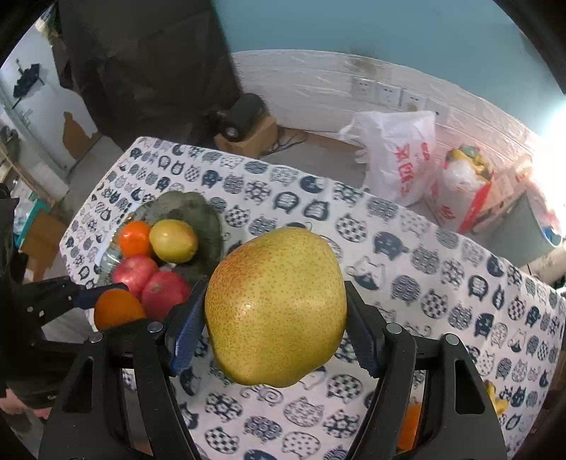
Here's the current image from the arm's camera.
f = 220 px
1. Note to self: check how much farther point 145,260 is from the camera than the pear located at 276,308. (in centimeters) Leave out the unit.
18.3
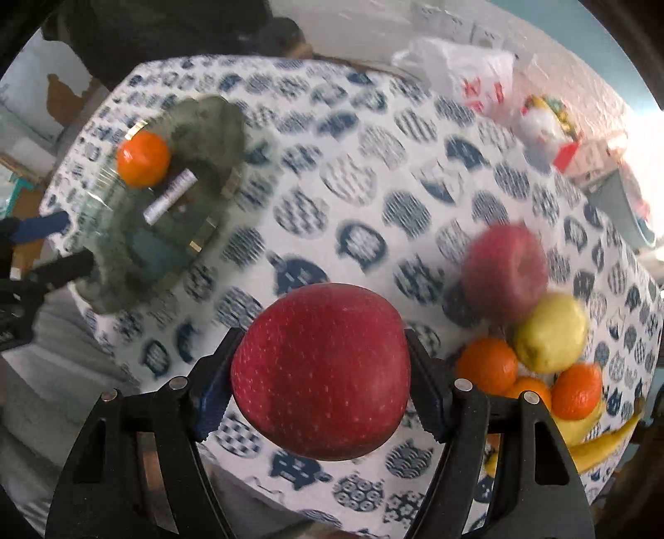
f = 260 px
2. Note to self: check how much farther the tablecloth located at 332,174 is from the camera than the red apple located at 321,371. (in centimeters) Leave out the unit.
11.7
